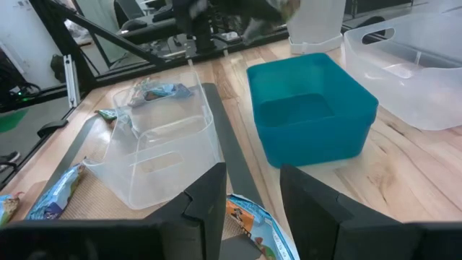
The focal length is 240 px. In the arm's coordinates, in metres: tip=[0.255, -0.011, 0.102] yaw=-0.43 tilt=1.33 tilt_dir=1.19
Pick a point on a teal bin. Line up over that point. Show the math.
Teal bin: at (315, 107)
Where the gripper would land: below the image
Gap right in the image ≈ 0.098 m
Gap up in the image ≈ 0.244 m
Image right, in the arm's axes = (cos(yaw), sin(yaw)) = (cos(-0.43), sin(-0.43)) = (0.909, -0.417)
Image up, in the arm's axes = (-sin(yaw), cos(yaw)) = (0.417, 0.909)
Move = gap right * image right + gap up * image up = 0.098 * (0.909, -0.417) + 0.244 * (0.417, 0.909) = (0.191, 0.181) m
New position = tip + move = (0.255, -0.011) + (0.191, 0.181) = (0.446, 0.170) m
Distance to move = sqrt(0.191^2 + 0.181^2) = 0.263 m
Lined up already (within 0.02 m)? 0.263 >= 0.02, so no
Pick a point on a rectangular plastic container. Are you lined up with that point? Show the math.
Rectangular plastic container: at (405, 66)
Where the gripper would land: below the image
Gap right in the image ≈ 0.270 m
Gap up in the image ≈ 0.314 m
Image right, in the arm's axes = (cos(yaw), sin(yaw)) = (cos(-0.43), sin(-0.43)) = (0.909, -0.417)
Image up, in the arm's axes = (-sin(yaw), cos(yaw)) = (0.417, 0.909)
Move = gap right * image right + gap up * image up = 0.270 * (0.909, -0.417) + 0.314 * (0.417, 0.909) = (0.376, 0.173) m
New position = tip + move = (0.255, -0.011) + (0.376, 0.173) = (0.631, 0.162) m
Distance to move = sqrt(0.376^2 + 0.173^2) = 0.414 m
Lined up (within 0.02 m)? 0.414 >= 0.02, so no
